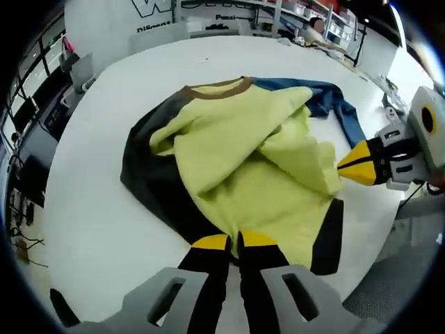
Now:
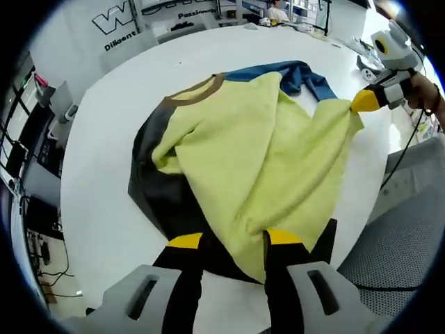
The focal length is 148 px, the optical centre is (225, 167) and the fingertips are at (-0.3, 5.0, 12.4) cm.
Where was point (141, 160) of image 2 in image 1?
[138, 141]
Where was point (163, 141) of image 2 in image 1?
[167, 128]
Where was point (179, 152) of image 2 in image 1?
[177, 142]
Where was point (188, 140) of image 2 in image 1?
[190, 132]
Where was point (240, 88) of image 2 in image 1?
[262, 95]
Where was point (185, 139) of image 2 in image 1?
[187, 130]
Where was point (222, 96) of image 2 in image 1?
[241, 99]
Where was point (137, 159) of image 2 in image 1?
[134, 139]
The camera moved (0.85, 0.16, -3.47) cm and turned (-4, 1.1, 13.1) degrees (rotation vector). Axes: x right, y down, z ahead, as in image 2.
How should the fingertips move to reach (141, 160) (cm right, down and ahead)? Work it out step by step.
In image 1: (138, 141)
Lens distortion: large, but it mostly cancels out here
With the camera's turn undone = (138, 141) rotated by (4, -1.1, -13.1) degrees = (128, 151)
Parallax in x = 128 - 141 = -13 px
Pixels from centre = 128 - 225 = -97 px
Depth = (focal length · move right - pixels from centre · move ahead) / parallax = (148 · 0.85 - (-97) · (-3.47)) / (-13) = (125.8 - 336.59) / (-13) = -210.79 / (-13) = 16.2 cm
Right of the camera ≈ -10.5 cm
Down from the camera ≈ -0.8 cm
Offset = (right, down, depth) - fingertips = (-10.5, -0.8, 16.2) - (-0.3, 5.0, 12.4) = (-10.2, -5.8, 3.8) cm
Is that point where the fingertips would close? no
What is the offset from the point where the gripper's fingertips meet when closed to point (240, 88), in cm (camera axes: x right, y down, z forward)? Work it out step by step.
In image 1: (262, 95)
Lens distortion: large, but it mostly cancels out here
With the camera's turn undone = (262, 95) rotated by (4, -1.1, -13.1) degrees = (241, 76)
Parallax in y = 76 - 88 = -12 px
Pixels from centre = 76 - 167 = -91 px
Depth = (focal length · move down - pixels from centre · move ahead) / parallax = (148 · 0.16 - (-91) · (-3.47)) / (-12) = (23.68 - 315.77) / (-12) = -292.09 / (-12) = 24.3 cm
Right of the camera ≈ 2.8 cm
Down from the camera ≈ -14.5 cm
Offset = (right, down, depth) - fingertips = (2.8, -14.5, 24.3) - (-0.3, 5.0, 12.4) = (3.1, -19.5, 11.9) cm
Is that point where the fingertips would close? no
